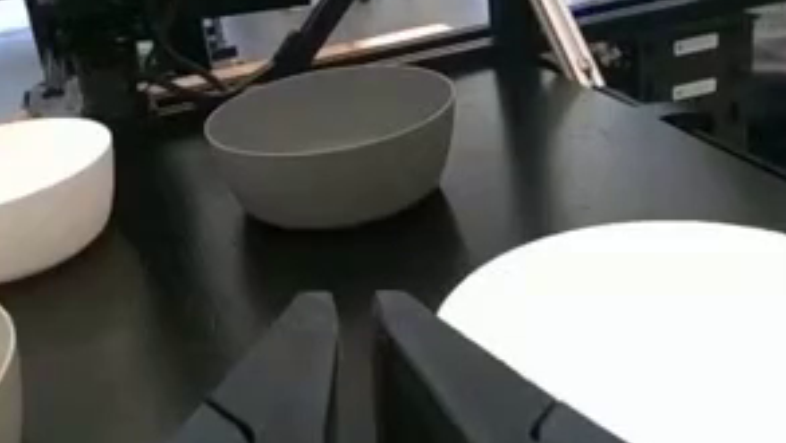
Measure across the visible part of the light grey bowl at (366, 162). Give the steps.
Real span ≈ 14.1 cm
Edge pixels: (218, 160), (450, 137)
Apparent span = √((450 − 218)² + (160 − 137)²) = 233 px
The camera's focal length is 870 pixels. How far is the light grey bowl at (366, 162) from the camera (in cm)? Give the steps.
Depth = focal length × real span / apparent span = 870 × 14.1 / 233 = 52.6 cm
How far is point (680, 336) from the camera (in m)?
0.337
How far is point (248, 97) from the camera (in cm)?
61.6
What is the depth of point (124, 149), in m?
0.736
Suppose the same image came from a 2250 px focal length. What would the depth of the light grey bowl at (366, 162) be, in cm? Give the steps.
Depth = focal length × real span / apparent span = 2250 × 14.1 / 233 = 136.2 cm
